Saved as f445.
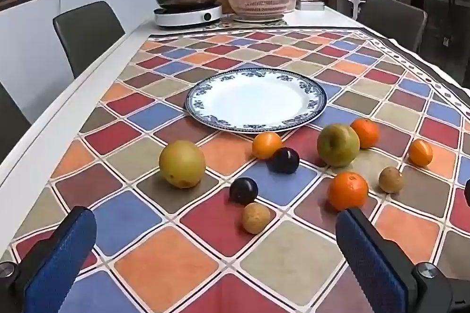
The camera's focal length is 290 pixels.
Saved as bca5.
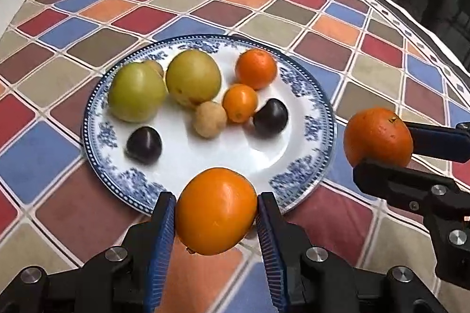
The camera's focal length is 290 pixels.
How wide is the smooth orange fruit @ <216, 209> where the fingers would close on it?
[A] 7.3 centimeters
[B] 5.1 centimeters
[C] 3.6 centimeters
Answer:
[C] 3.6 centimeters
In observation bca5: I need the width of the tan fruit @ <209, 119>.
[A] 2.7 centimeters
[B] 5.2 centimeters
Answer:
[A] 2.7 centimeters
